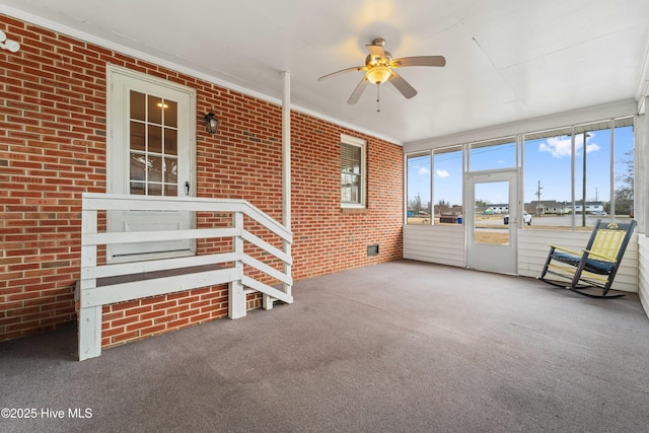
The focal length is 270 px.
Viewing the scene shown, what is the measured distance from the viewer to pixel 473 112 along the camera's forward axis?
4.64 metres

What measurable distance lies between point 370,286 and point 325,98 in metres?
2.94

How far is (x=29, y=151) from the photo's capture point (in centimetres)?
242

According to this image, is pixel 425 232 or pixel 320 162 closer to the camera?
pixel 320 162

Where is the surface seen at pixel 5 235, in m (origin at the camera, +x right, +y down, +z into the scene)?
(-2.69, 0.16, 2.32)

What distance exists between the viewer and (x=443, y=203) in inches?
243

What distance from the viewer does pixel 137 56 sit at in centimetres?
297

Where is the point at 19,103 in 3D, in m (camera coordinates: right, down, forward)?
(-2.64, -0.97, 2.38)

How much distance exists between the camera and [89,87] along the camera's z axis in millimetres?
2703

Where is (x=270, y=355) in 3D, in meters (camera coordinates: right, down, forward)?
(-0.43, 1.10, 2.18)

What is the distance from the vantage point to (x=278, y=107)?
4.23 meters

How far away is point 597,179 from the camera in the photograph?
14.5 feet

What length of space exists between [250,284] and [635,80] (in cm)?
538

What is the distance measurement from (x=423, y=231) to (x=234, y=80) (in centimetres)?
496

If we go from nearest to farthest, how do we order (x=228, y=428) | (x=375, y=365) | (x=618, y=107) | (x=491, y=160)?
1. (x=228, y=428)
2. (x=375, y=365)
3. (x=618, y=107)
4. (x=491, y=160)

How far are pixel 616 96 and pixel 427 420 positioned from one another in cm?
529

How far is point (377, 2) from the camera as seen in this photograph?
2.22 m

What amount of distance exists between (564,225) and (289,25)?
535cm

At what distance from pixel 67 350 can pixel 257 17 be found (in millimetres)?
3190

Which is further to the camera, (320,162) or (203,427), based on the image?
(320,162)

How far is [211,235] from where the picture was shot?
9.07 feet

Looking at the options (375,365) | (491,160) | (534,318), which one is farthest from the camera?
(491,160)

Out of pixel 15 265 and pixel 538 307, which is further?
pixel 538 307
